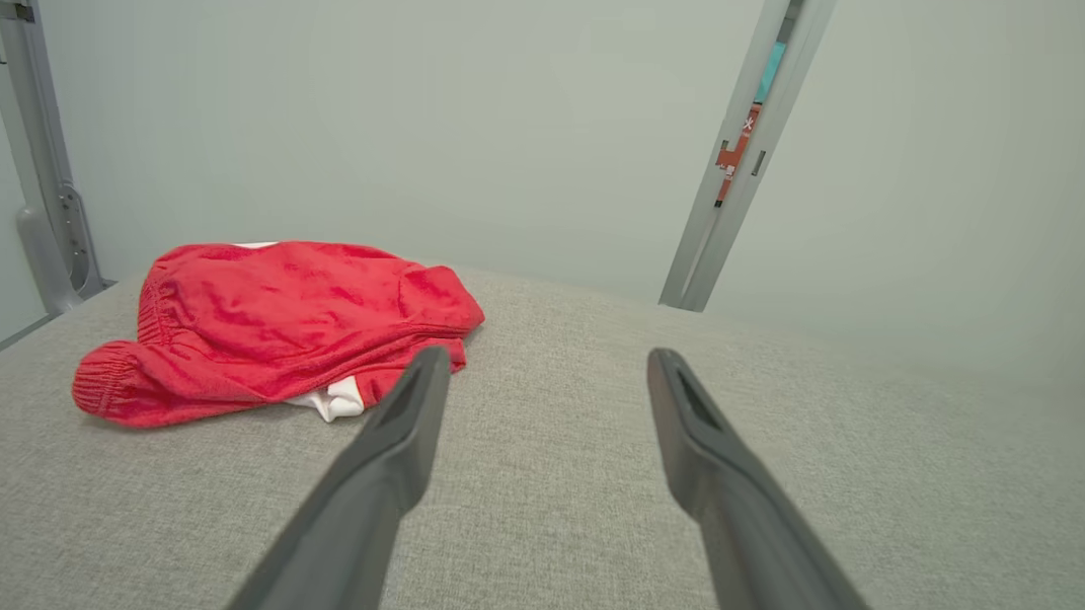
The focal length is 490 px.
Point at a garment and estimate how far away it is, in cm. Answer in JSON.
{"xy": [289, 319], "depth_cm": 29.1}
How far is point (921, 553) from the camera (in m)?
0.26
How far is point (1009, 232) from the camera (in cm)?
71.9
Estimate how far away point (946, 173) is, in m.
0.69
